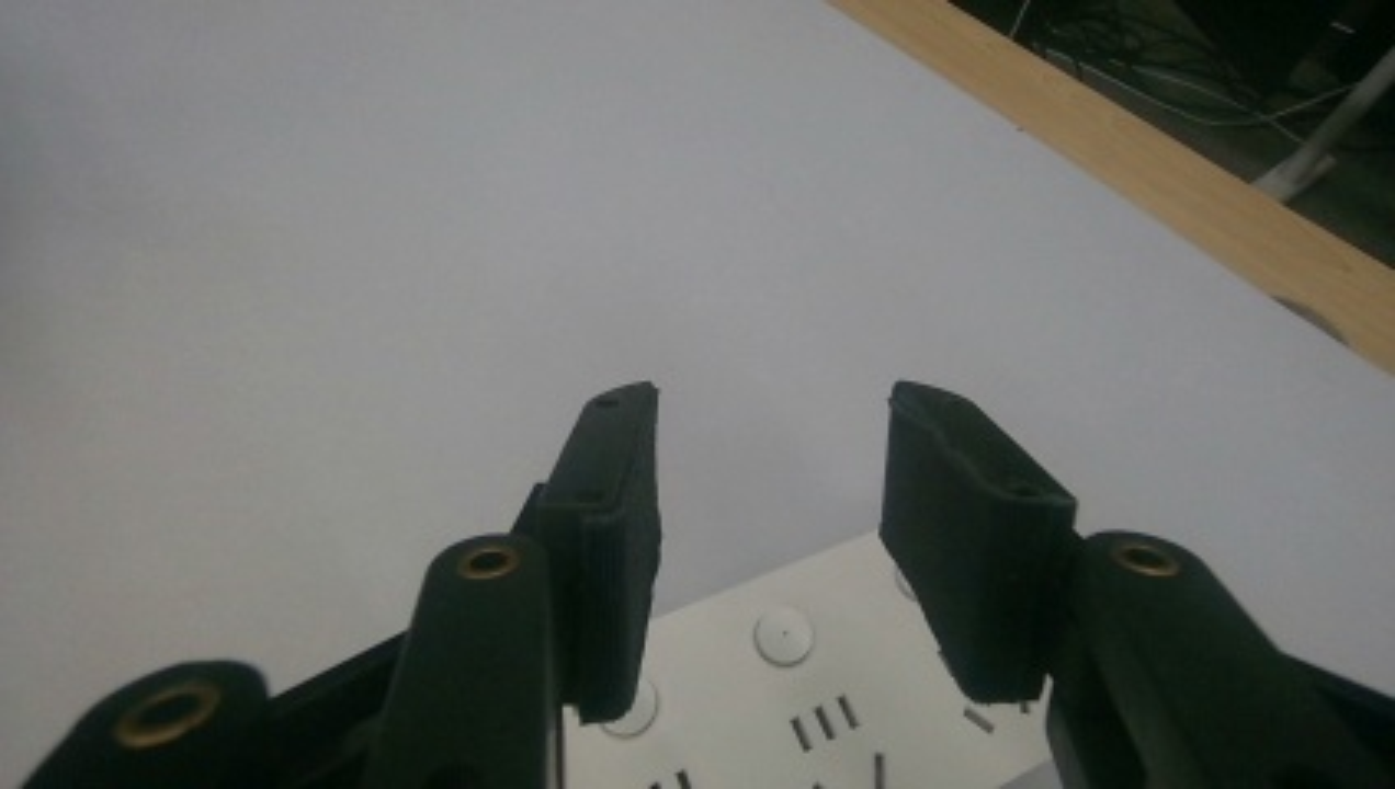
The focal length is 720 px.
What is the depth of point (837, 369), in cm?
26.9
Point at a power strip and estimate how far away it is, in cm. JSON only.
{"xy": [807, 675], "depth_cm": 17.5}
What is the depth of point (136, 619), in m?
0.202
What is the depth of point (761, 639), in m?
0.178
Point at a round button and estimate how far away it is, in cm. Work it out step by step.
Pixel: (784, 636)
Edges: (755, 637), (814, 637)
Size in pixels = 814 - 755 = 59 px
True size: about 1.5 cm
Distance = focal length * true size / size in pixels = 720 * 1.5 / 59 = 18.3 cm
